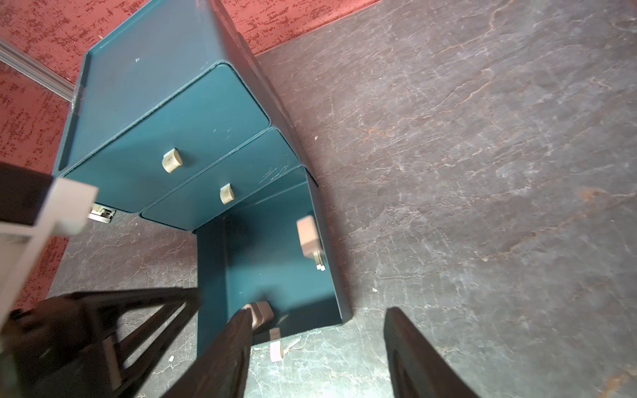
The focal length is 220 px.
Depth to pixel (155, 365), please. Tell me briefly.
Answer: In camera coordinates, pixel (155, 365) has a depth of 15 centimetres.
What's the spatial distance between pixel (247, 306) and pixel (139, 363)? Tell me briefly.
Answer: The actual distance between pixel (247, 306) and pixel (139, 363) is close to 14 centimetres.
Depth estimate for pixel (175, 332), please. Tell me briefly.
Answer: From the viewpoint of this photo, pixel (175, 332) is 17 centimetres away.
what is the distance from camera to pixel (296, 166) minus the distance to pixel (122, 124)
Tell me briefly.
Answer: Seen from the camera, pixel (296, 166) lies further off than pixel (122, 124) by about 11 centimetres.
